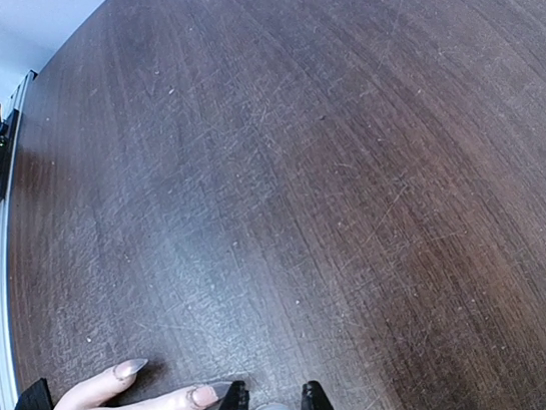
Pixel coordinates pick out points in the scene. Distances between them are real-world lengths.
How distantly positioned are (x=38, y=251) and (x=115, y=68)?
0.665 ft

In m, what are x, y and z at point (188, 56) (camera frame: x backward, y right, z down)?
(-0.256, -0.068, -0.122)

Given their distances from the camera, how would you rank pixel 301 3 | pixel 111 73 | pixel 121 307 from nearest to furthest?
pixel 121 307, pixel 301 3, pixel 111 73

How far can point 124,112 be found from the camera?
27.1 centimetres

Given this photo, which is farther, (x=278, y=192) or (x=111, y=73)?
(x=111, y=73)

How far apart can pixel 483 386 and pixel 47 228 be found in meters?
0.352

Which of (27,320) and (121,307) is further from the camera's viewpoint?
(27,320)

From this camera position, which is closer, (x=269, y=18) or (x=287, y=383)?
(x=287, y=383)

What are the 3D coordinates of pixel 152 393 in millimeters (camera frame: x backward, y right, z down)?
(-168, -70, 109)

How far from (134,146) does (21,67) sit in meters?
0.512

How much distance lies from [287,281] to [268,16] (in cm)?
19.2

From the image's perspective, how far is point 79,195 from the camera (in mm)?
263

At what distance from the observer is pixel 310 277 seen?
0.499 feet

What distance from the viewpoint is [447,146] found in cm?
14.2

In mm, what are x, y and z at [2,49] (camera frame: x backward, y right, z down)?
(-452, -507, -298)

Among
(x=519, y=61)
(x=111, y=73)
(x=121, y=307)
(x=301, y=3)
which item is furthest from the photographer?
(x=111, y=73)

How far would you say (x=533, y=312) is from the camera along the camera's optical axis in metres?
0.104

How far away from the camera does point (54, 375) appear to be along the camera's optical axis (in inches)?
8.38

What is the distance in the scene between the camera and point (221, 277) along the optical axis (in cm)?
17.3

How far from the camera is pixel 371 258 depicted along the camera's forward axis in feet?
0.469

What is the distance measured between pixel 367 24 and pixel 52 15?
556 mm

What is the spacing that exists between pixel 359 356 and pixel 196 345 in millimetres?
85

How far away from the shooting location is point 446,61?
0.155 m
